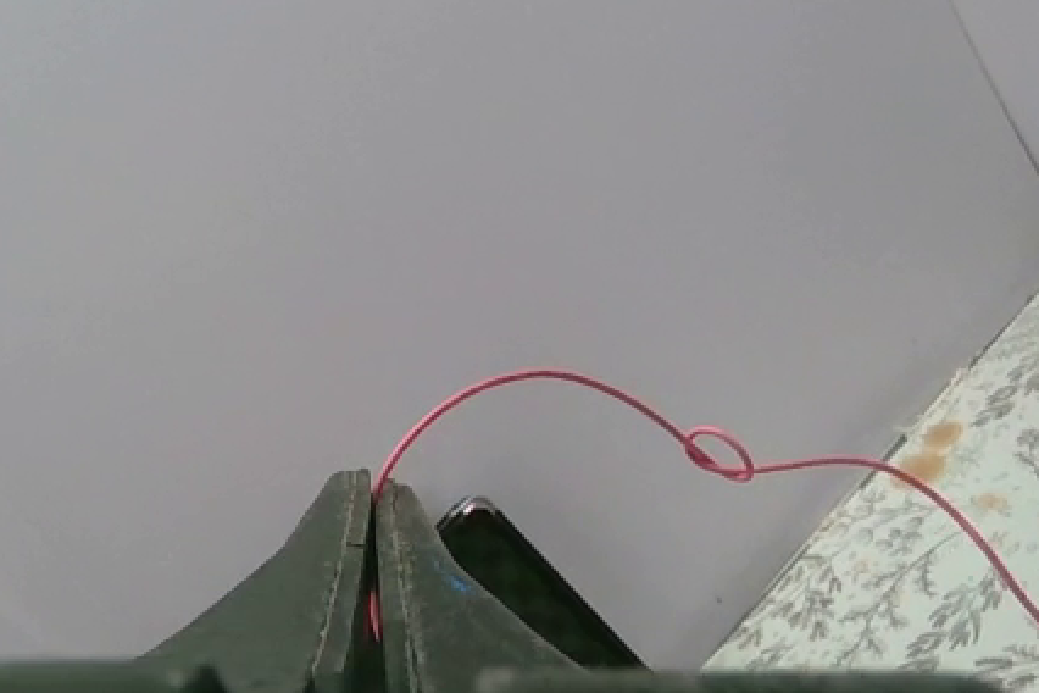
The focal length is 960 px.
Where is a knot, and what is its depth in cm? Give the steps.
Position in the image: (698, 455)
Opposite edges: (687, 440), (755, 466)
Apparent span = sqrt((755 - 687)^2 + (466 - 440)^2) = 73 px
True span: about 5.8 cm
Distance from the camera = focal length * true span / apparent span = 960 * 5.8 / 73 = 76.3 cm
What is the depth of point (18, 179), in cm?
54.6
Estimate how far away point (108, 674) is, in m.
0.034
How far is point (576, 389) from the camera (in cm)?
68.2
